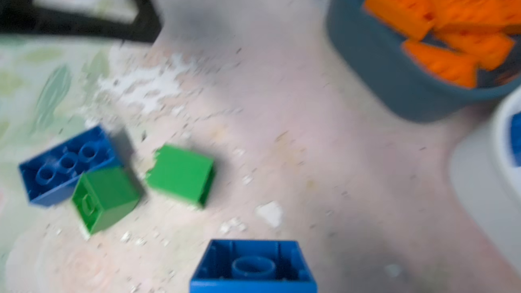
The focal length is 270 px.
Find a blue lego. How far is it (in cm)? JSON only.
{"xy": [254, 287], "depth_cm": 6.2}
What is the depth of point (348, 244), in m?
0.210
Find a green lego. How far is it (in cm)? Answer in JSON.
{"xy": [181, 174], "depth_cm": 19.0}
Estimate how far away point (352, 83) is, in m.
0.256
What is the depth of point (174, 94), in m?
0.247
